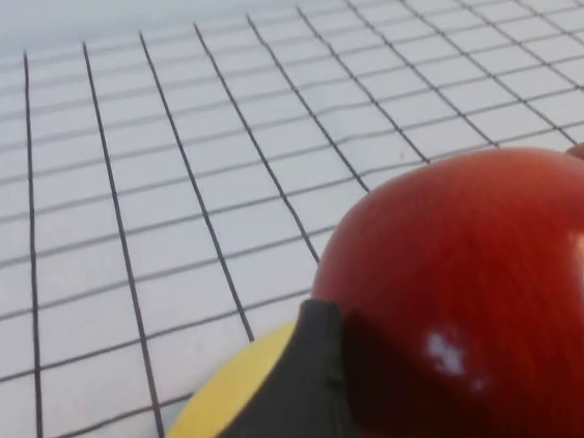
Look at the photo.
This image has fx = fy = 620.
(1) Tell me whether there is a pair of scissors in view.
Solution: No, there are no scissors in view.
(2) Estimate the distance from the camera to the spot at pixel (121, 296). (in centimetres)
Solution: 33.5 centimeters
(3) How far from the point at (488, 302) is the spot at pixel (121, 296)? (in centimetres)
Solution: 27.3 centimeters
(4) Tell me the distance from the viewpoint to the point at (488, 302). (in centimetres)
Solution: 9.1 centimeters
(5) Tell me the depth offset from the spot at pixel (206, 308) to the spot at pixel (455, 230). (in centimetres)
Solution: -22.5 centimeters
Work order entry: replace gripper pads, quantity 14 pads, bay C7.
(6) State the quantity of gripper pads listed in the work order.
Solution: The work order lists 14 pads.
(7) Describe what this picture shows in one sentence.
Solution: A shiny, rounded red object is seen close up beside a yellow item and a blurry dark shape, on a white surface with a grid of dark lines.
